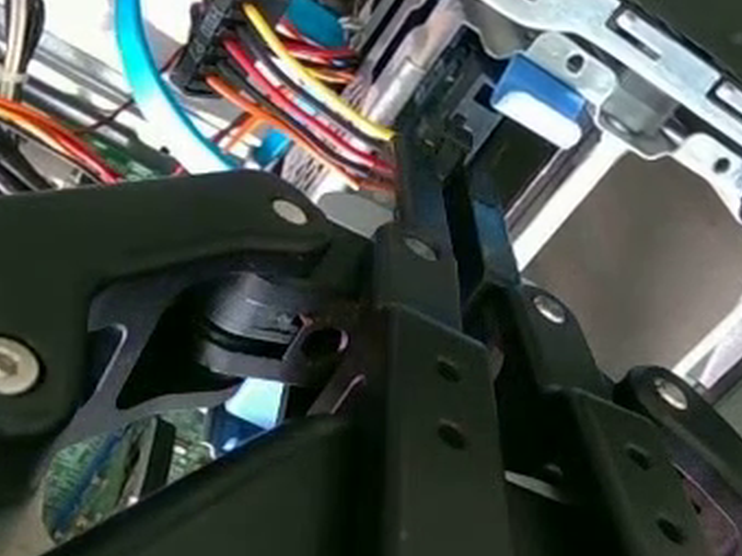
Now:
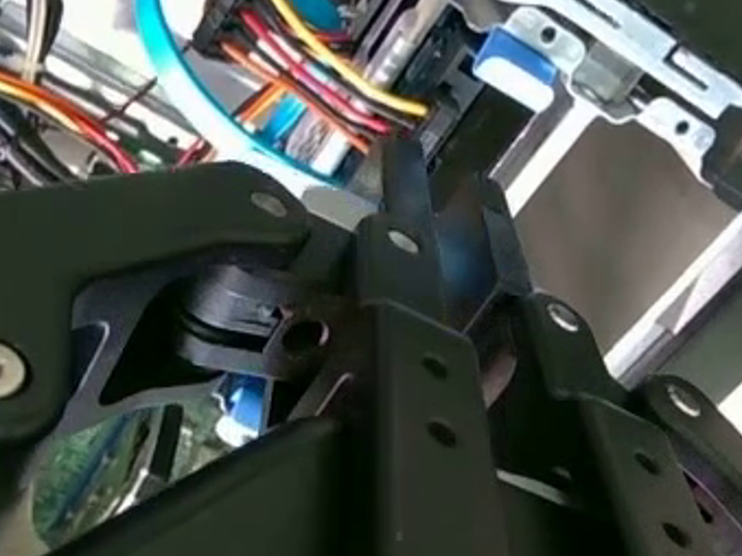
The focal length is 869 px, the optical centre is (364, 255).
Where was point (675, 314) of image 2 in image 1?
[709, 365]
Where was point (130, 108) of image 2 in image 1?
[119, 115]
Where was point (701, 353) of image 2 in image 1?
[738, 406]
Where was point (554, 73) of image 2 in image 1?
[581, 105]
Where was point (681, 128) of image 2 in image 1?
[721, 165]
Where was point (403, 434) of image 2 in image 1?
on the gripper
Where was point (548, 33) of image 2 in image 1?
[575, 62]
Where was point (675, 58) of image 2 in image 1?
[719, 92]
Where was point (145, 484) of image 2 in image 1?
hidden
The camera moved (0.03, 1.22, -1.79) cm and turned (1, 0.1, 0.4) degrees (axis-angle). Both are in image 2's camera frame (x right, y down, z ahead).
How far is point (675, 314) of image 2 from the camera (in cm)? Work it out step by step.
Same point in image 1: (709, 365)
Lens distortion: small
Without the rotation = (709, 365) rotated by (-1, -0.1, -0.4) degrees = (709, 378)
Disparity in y = 378 - 314 = 64 px
Pixels from centre = 378 - 255 = 123 px
Depth = (focal length × move down - pixels from centre × move ahead) / disparity = (869 × 1.22 - 123 × (-1.79)) / 64 = (1060.18 - (-220.17)) / 64 = 1280.35 / 64 = 20.0 cm
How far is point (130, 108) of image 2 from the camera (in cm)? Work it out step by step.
Same point in image 1: (119, 115)
Lens distortion: small
Without the rotation = (119, 115) rotated by (-1, -0.1, -0.4) degrees = (117, 132)
Disparity in y = 132 - 108 = 24 px
Pixels from centre = 132 - 255 = -123 px
Depth = (focal length × move down - pixels from centre × move ahead) / disparity = (869 × 1.22 - (-123) × (-1.79)) / 24 = (1060.18 - 220.17) / 24 = 840.01 / 24 = 35.0 cm
